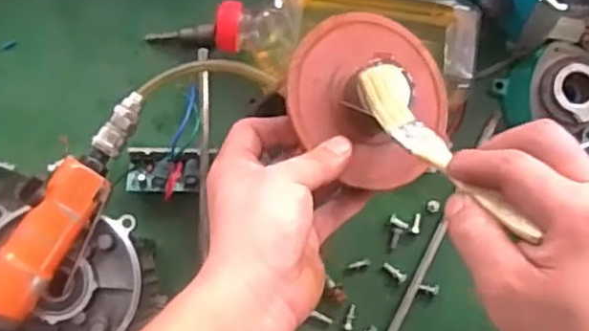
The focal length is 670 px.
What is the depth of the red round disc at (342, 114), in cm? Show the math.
Opposite edges: (368, 13), (368, 193)
True span: about 11.7 cm
Span in the image = 193 - 13 = 180 px
Depth = focal length * true span / span in the image = 670 * 11.7 / 180 = 43.5 cm
